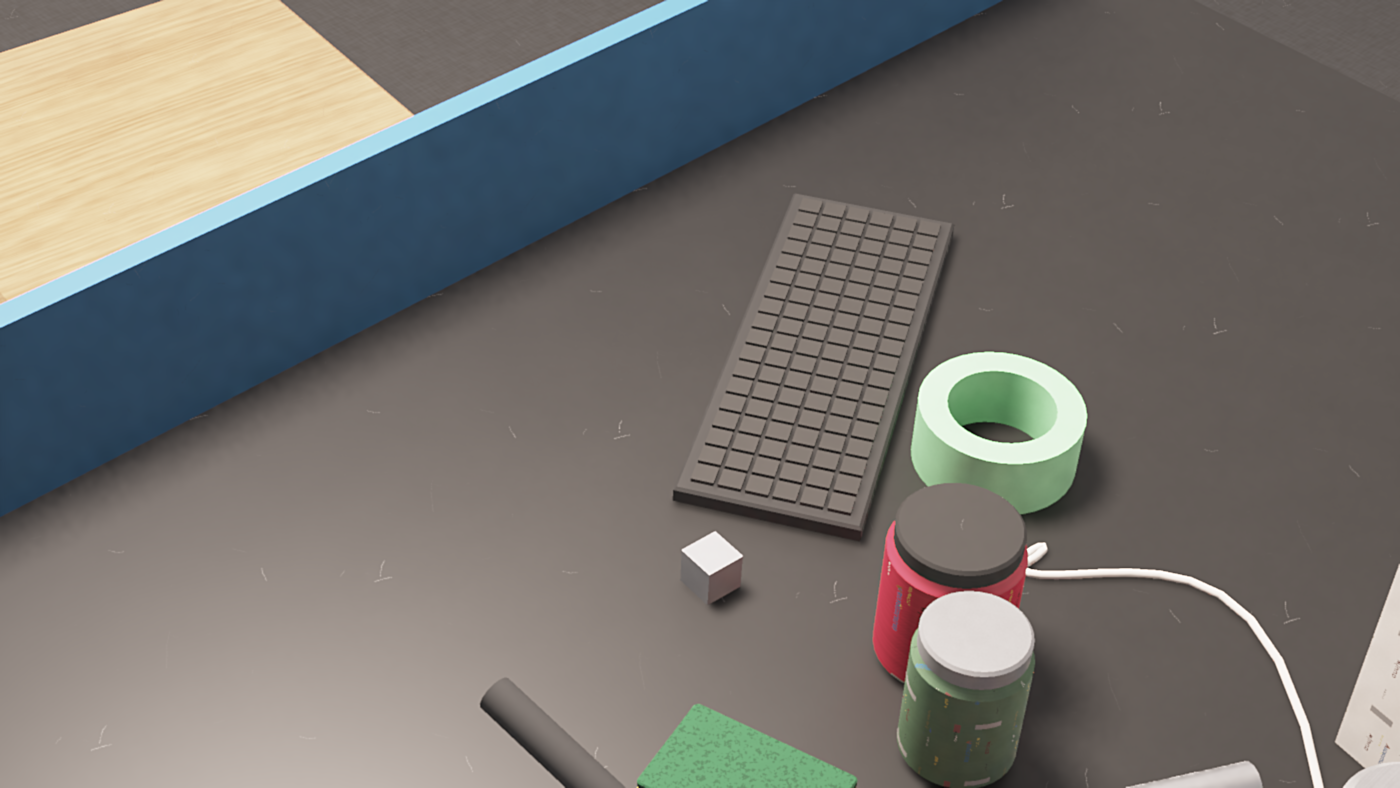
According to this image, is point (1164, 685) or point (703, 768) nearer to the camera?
point (703, 768)

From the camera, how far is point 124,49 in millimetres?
2121

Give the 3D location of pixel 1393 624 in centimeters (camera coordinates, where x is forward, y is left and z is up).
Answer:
(125.4, -40.1, -13.3)

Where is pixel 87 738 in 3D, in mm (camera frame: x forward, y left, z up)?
(1296, 366, -206)

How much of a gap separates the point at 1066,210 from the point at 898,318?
224 mm

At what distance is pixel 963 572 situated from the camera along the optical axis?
4.194 ft

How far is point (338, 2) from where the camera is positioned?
3.08m

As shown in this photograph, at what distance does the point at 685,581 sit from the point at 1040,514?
0.25 meters

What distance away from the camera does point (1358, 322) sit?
5.418ft

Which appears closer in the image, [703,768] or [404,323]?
[703,768]

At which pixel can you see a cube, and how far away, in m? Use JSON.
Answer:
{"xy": [711, 568], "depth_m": 1.386}

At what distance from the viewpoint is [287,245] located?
149.4 cm

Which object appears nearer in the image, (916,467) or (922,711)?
(922,711)

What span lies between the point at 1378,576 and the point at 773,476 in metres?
0.41

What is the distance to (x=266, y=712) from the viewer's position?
1317mm

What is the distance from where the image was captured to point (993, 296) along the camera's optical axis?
165.6 cm

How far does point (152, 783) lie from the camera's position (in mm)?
1273

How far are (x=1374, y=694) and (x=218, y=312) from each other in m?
0.79
